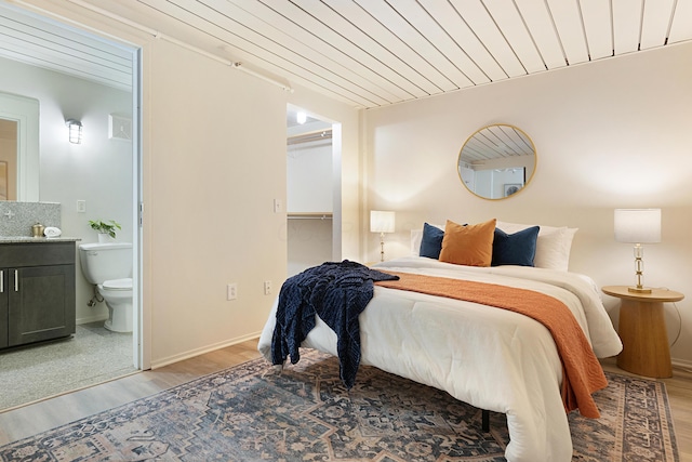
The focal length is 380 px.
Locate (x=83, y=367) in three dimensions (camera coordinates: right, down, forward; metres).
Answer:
(-1.78, 0.93, 2.59)

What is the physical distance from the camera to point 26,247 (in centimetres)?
291

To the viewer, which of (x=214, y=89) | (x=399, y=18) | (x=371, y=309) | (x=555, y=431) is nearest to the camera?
(x=555, y=431)

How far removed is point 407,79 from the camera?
11.5ft

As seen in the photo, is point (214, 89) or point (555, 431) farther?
point (214, 89)

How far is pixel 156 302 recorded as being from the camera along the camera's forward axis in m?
2.58

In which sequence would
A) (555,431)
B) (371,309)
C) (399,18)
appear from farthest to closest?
(399,18)
(371,309)
(555,431)

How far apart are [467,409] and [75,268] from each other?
10.6ft

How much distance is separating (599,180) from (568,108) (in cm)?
65

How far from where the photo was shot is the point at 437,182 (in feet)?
12.9

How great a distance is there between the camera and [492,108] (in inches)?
141

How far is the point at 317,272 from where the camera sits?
2.47 meters

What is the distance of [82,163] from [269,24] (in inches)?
94.9

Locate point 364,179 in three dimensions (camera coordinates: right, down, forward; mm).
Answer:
(224, -614, 4500)

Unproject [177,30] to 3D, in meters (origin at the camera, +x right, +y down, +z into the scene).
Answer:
(-1.18, -1.41, 2.67)

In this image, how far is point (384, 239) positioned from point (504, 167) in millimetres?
1478

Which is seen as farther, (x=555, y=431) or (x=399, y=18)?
(x=399, y=18)

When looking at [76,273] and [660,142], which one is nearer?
[660,142]

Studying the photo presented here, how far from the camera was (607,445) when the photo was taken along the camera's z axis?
1.71 metres

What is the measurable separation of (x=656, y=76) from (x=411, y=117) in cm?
206

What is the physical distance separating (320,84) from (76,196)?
2553mm

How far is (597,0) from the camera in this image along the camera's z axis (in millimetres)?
2238

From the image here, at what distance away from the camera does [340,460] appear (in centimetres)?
158
